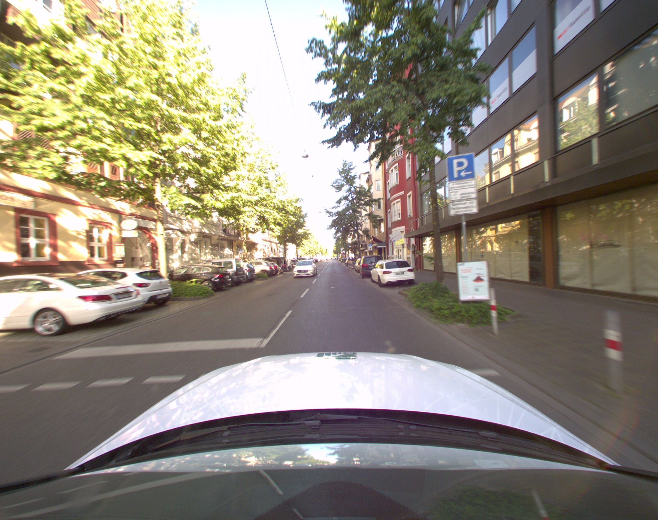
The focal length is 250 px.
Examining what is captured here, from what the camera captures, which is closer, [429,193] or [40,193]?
[429,193]

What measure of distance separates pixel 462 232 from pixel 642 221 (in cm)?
812

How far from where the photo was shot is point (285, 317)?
6.60 meters

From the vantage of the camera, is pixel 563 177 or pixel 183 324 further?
pixel 563 177

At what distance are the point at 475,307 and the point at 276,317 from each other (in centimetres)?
482

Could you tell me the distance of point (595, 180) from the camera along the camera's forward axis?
5591mm

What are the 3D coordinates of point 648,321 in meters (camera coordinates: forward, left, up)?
(4.45, -5.69, -1.12)

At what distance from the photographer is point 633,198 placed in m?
6.00

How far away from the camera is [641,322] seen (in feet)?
14.7

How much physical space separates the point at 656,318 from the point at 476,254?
8331mm

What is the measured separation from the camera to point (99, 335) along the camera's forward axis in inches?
226

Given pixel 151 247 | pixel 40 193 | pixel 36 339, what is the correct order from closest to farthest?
pixel 36 339 → pixel 40 193 → pixel 151 247

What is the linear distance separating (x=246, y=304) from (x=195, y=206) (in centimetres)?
509

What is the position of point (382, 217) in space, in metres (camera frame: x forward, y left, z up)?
(34.22, -6.80, 5.59)

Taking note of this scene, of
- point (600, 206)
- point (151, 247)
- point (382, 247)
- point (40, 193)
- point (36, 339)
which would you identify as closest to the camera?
point (36, 339)

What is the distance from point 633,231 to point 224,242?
3008 centimetres

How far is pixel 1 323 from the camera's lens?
5604 millimetres

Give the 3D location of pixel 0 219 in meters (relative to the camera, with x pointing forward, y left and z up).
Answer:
(9.27, 12.56, 1.45)

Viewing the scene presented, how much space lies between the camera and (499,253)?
1095 cm

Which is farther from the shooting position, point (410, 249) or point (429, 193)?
point (410, 249)

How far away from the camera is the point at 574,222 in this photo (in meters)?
7.54

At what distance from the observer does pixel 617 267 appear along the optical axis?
6.48 meters

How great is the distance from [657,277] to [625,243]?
3.28ft
